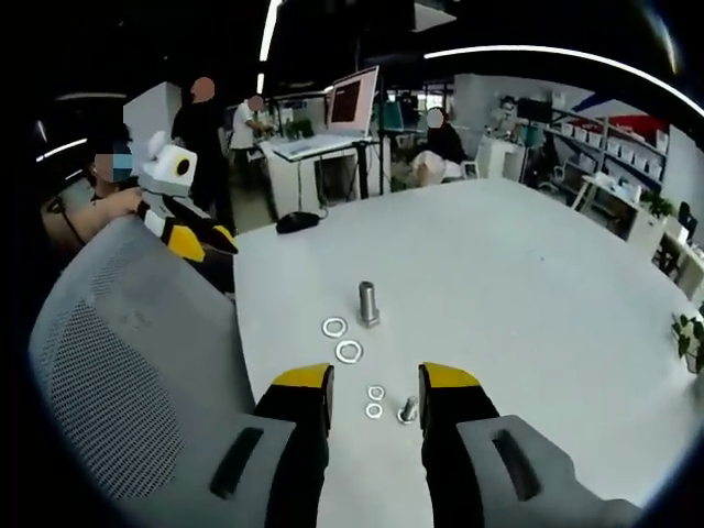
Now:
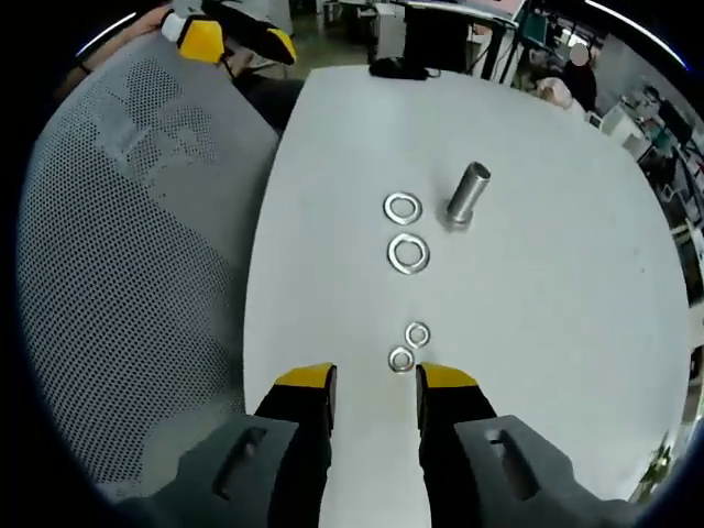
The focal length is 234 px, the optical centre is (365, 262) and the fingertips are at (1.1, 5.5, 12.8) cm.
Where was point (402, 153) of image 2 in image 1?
[320, 291]
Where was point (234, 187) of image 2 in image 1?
[216, 346]
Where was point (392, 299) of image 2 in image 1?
[351, 380]
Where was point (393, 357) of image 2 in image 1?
[368, 411]
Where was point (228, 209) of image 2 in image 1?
[217, 363]
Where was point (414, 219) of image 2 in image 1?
[344, 331]
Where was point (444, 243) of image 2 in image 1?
[369, 336]
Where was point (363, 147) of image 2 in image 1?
[294, 296]
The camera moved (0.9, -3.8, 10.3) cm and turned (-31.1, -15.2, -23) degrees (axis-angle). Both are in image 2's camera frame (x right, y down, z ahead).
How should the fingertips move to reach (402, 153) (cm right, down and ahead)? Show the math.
In image 1: (320, 291)
Lens distortion: small
Without the rotation = (320, 291) rotated by (31.1, 15.2, 23) degrees = (400, 152)
Disparity in x = 400 - 402 = -2 px, too small to triangulate
Depth by eye ≈ 24.1 cm
Right of the camera ≈ 4.1 cm
Down from the camera ≈ -12.3 cm
From the fingertips = (right, down, depth) - fingertips = (4.1, -12.3, 24.1) - (1.1, 5.5, 12.8) = (3.0, -17.8, 11.3) cm
Between the fingers? no
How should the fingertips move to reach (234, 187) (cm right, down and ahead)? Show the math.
In image 1: (216, 346)
Lens distortion: too large to triangulate
Depth by eye ≈ 21.0 cm
Right of the camera ≈ -13.8 cm
Down from the camera ≈ -8.0 cm
From the fingertips = (right, down, depth) - fingertips = (-13.8, -8.0, 21.0) - (1.1, 5.5, 12.8) = (-14.9, -13.5, 8.2) cm
Between the fingers? no
